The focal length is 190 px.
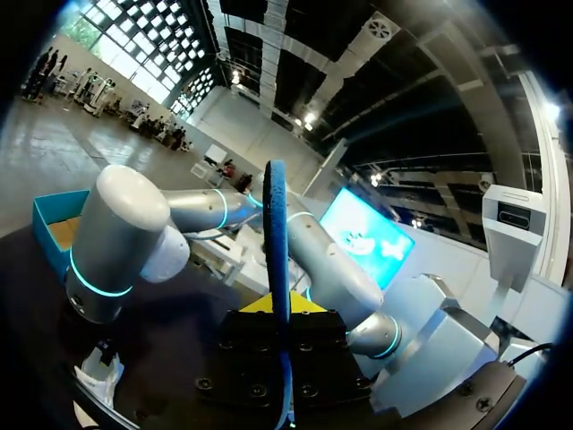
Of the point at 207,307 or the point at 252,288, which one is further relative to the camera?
the point at 252,288

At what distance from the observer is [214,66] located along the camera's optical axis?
6749 mm

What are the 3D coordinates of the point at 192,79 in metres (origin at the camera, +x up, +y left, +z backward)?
(6.978, 4.591, -6.664)

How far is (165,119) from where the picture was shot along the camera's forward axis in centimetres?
636.5

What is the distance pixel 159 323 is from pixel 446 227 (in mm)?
9178

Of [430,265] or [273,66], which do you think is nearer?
[430,265]

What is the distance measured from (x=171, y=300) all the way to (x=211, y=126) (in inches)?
380.15

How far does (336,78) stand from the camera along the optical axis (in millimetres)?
4385

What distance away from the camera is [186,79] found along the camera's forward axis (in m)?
6.414

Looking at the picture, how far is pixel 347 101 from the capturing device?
535.1 centimetres

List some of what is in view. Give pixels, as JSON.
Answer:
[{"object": "teal shoebox", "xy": [42, 216]}]

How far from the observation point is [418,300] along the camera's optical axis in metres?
0.361

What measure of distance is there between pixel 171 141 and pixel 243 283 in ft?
24.810

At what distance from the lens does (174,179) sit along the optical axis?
4547 millimetres

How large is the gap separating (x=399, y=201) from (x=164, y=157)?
981.4 cm

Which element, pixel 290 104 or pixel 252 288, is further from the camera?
pixel 290 104

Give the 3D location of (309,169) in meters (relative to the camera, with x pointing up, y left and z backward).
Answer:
(2.305, -1.120, -8.540)

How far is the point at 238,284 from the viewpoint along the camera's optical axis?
258.2cm
